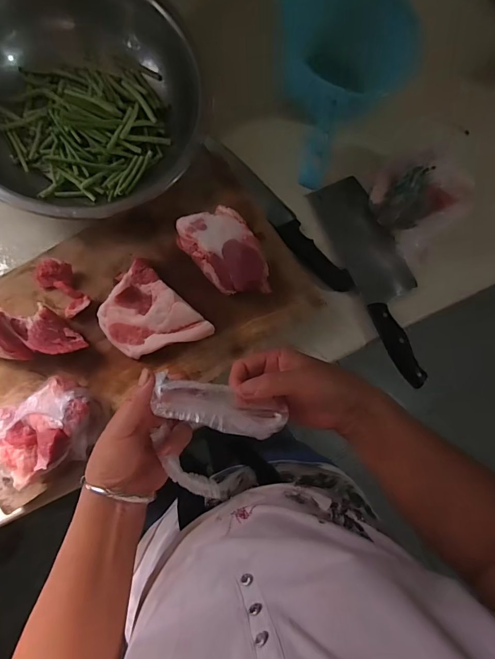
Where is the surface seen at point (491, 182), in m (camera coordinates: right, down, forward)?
(0.377, -0.225, 0.646)

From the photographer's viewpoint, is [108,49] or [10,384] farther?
[108,49]

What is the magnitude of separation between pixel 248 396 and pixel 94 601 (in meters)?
0.202

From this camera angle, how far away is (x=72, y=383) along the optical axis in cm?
38.7

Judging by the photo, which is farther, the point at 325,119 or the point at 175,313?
the point at 325,119

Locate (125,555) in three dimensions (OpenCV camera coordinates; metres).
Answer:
(-0.105, 0.194, 0.299)

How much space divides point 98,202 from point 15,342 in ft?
0.725

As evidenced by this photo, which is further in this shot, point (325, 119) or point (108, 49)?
point (108, 49)

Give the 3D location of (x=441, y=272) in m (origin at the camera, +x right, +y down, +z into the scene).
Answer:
(0.282, -0.081, 0.588)

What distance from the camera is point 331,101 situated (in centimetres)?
49.0

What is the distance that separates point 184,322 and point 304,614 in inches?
11.71

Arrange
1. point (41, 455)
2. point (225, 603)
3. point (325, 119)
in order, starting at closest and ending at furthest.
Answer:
1. point (225, 603)
2. point (41, 455)
3. point (325, 119)

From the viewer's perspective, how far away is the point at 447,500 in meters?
0.318

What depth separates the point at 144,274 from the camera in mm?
421

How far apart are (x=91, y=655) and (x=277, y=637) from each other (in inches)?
6.30

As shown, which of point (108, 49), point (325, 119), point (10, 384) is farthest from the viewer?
point (108, 49)

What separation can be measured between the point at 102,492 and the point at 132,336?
0.184 m

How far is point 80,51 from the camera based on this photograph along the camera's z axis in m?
0.529

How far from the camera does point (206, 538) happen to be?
31.3 cm

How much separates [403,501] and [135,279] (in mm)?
348

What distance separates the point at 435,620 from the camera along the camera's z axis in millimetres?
191

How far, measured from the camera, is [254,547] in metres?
0.276

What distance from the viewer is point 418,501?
327mm
